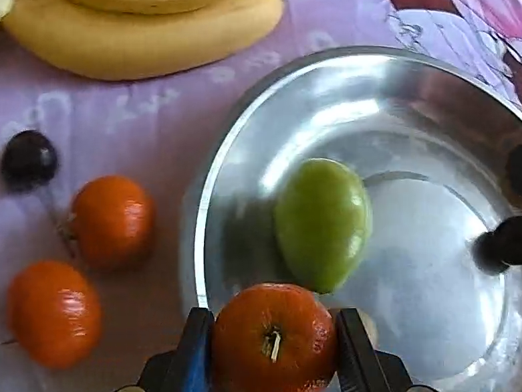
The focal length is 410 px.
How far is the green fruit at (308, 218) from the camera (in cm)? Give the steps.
Actual span ≈ 4.0 cm
Endpoints: (275, 203), (365, 244)
Span in pixels = √((365 - 275)² + (244 - 203)²) = 99 px
Depth = focal length · actual span / span in pixels = 410 · 4.0 / 99 = 16.6 cm
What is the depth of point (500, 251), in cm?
20.0
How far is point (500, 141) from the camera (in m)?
0.222
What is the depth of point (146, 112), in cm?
19.6
